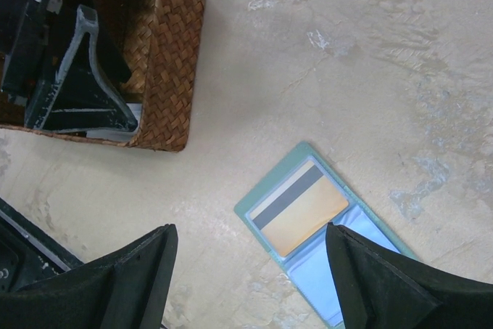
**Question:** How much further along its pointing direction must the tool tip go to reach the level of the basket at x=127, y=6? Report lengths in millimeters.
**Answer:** Close to 327 mm.

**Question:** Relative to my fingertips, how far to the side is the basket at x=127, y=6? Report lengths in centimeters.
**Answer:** 15.1 cm to the left, approximately.

